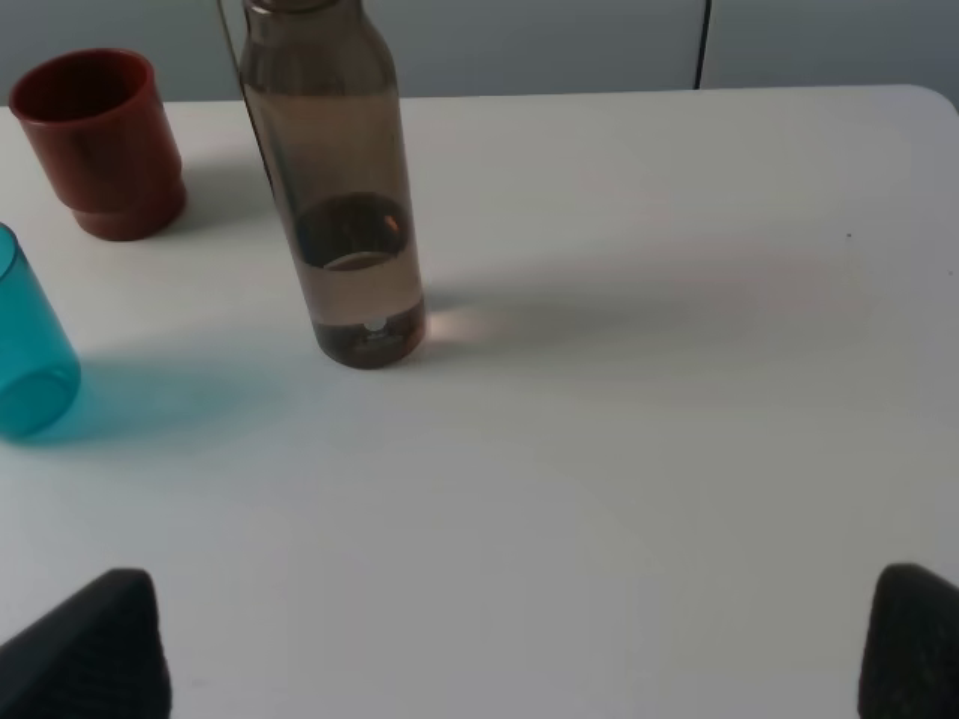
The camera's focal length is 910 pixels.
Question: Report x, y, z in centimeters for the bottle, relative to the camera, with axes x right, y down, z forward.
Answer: (-6.2, -7.2, 39.2)

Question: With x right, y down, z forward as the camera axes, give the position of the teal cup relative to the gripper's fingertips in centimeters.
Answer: (-21.5, -3.4, 30.9)

